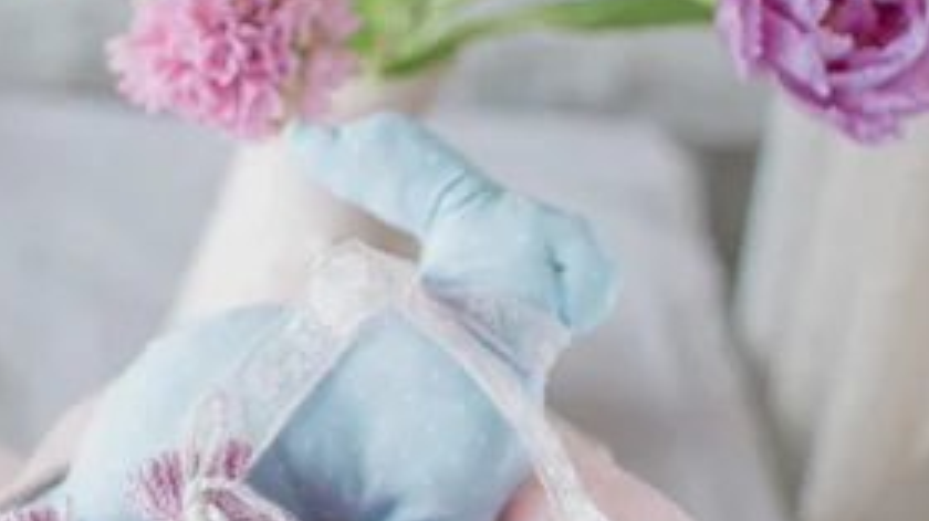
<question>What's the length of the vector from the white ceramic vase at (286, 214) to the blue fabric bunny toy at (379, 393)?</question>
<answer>roughly 13.5 cm</answer>
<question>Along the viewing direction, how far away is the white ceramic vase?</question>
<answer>roughly 90.7 cm</answer>
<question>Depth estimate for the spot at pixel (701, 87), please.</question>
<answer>roughly 122.4 cm</answer>
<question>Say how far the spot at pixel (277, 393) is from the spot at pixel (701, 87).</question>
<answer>roughly 48.1 cm</answer>
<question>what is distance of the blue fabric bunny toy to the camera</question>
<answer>roughly 78.2 cm</answer>
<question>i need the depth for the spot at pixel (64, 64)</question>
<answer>roughly 122.0 cm</answer>
